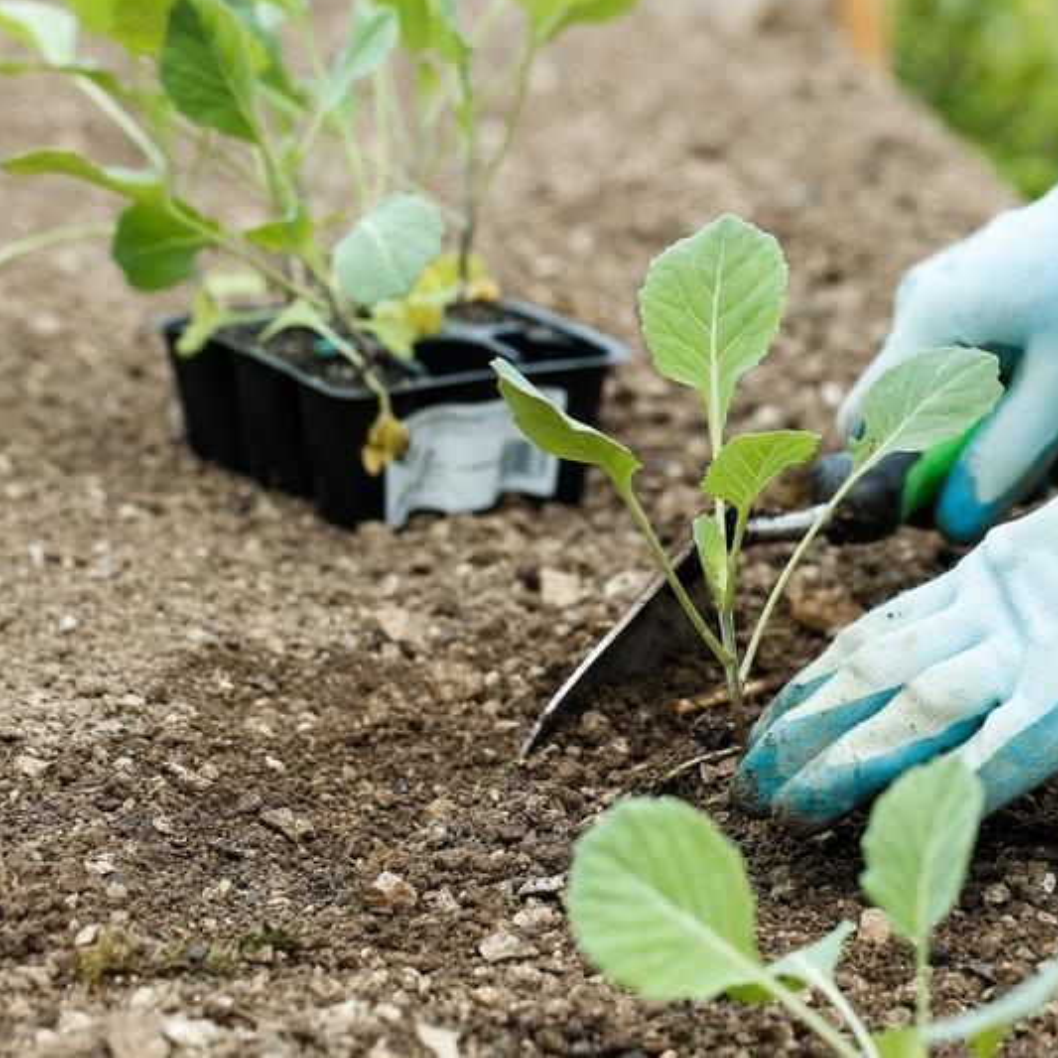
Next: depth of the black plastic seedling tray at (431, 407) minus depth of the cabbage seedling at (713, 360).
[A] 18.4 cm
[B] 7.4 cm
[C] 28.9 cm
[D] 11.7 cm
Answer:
A
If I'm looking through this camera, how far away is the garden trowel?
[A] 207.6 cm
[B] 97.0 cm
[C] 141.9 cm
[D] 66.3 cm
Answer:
B
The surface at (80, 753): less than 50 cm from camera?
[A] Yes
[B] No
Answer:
B
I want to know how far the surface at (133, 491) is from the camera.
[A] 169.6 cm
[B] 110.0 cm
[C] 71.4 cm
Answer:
B
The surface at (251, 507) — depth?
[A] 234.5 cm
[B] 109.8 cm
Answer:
B
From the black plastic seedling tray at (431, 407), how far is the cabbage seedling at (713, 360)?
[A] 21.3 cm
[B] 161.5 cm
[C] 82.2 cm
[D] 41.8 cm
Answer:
A
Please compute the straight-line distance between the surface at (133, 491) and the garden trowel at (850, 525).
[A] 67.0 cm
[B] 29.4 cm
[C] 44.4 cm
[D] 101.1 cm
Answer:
B
